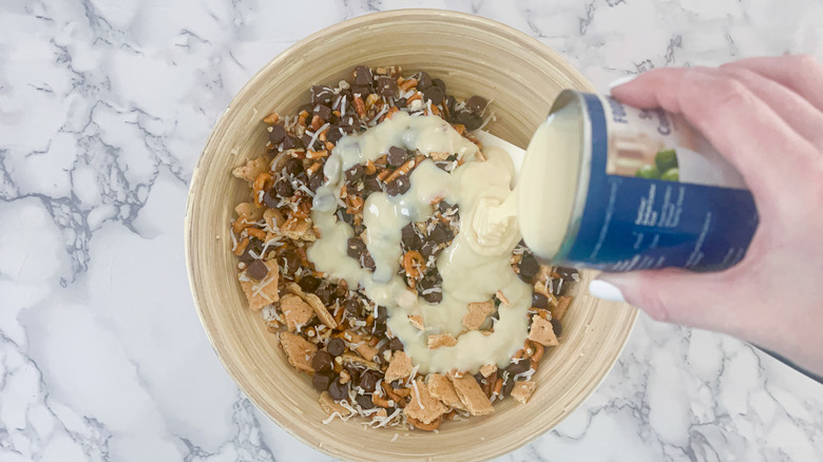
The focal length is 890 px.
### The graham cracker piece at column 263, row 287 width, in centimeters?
2.3 centimeters.

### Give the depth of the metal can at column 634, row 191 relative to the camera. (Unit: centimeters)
30.6 centimeters.

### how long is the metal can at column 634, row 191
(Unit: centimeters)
8.4 centimeters.

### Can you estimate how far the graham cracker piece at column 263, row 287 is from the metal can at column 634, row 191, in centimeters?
21.2 centimeters.

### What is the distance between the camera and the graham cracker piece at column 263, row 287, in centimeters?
44.9 centimeters.

